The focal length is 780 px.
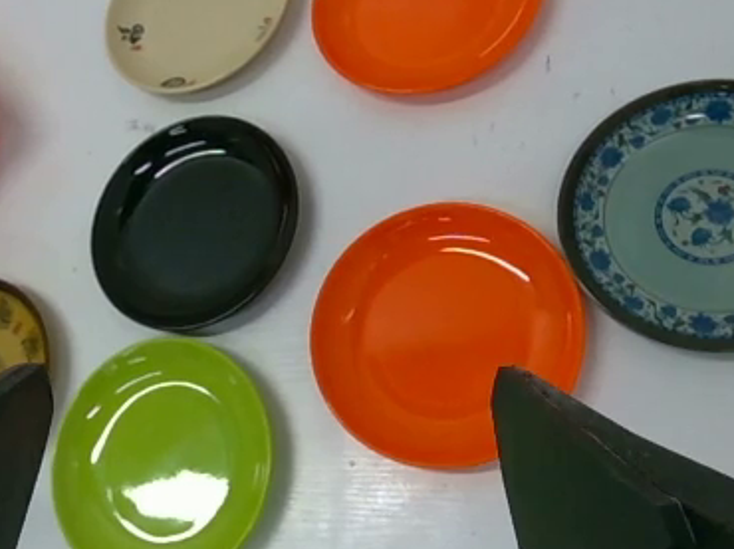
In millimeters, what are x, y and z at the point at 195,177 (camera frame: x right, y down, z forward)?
(-117, -66, 525)

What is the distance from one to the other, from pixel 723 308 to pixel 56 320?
41.3 cm

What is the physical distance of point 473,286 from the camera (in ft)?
1.476

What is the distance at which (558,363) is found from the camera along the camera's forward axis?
0.417 metres

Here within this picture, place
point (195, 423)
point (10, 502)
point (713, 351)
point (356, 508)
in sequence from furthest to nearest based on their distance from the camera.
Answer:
point (195, 423)
point (356, 508)
point (713, 351)
point (10, 502)

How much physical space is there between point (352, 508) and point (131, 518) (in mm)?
140

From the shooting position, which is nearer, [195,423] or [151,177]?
[195,423]

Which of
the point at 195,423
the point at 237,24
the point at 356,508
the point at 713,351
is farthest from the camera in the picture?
the point at 237,24

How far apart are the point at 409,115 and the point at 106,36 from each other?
24.9cm

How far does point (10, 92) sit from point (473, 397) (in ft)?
1.454

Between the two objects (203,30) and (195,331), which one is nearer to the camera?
(195,331)

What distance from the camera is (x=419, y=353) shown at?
1.467 feet

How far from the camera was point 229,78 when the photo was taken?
0.548 metres

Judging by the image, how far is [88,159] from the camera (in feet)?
1.842

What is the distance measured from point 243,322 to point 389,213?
0.374ft

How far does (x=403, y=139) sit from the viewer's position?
49.5cm

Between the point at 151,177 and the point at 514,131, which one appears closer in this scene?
the point at 514,131

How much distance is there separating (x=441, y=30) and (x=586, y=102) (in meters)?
0.105

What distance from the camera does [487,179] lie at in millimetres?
471

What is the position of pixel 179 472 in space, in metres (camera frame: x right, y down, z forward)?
(-0.114, 0.121, 0.463)

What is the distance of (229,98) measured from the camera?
0.543 m

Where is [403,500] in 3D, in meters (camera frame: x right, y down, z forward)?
(0.019, 0.123, 0.426)

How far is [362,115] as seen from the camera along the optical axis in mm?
509
